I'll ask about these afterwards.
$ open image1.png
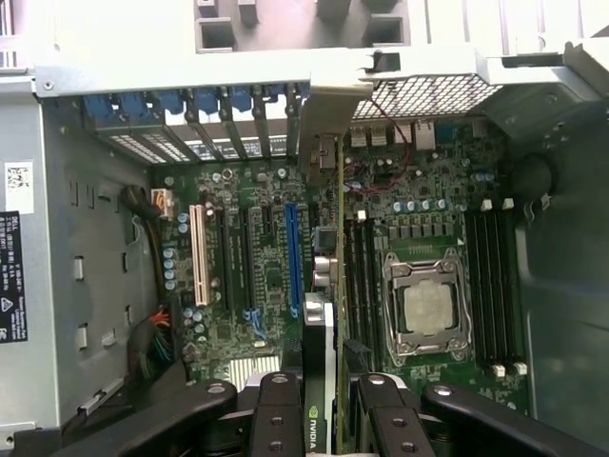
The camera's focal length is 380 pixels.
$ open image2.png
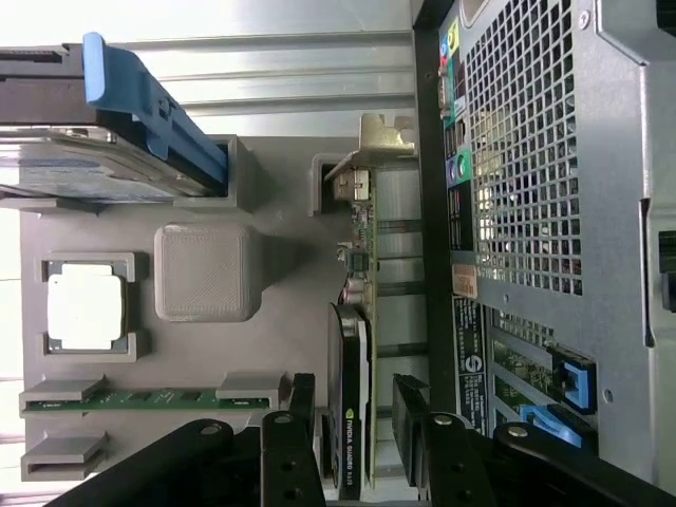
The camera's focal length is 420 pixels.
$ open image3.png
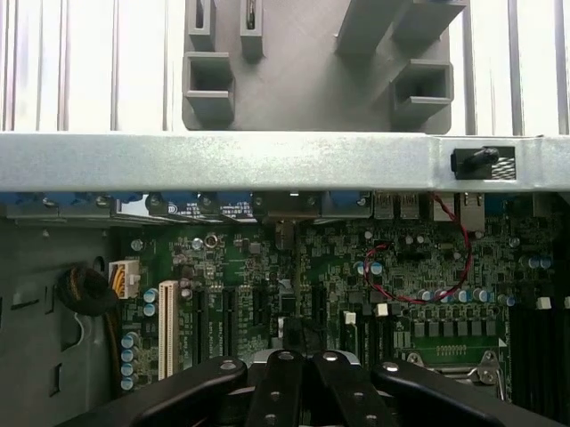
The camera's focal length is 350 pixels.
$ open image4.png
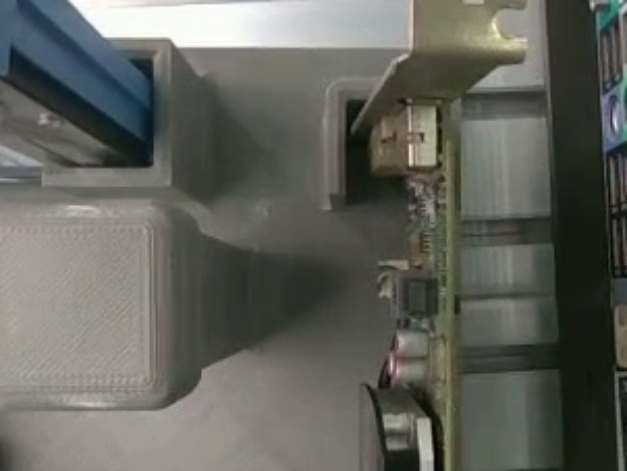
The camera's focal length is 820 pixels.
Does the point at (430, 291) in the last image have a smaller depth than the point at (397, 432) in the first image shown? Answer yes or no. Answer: no
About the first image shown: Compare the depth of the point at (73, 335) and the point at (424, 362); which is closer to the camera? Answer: point at (73, 335)
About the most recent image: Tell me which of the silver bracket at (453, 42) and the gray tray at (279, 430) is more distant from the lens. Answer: gray tray
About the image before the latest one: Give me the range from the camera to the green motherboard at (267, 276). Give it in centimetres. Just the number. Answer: 24.6
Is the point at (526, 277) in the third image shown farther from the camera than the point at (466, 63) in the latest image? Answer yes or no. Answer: yes
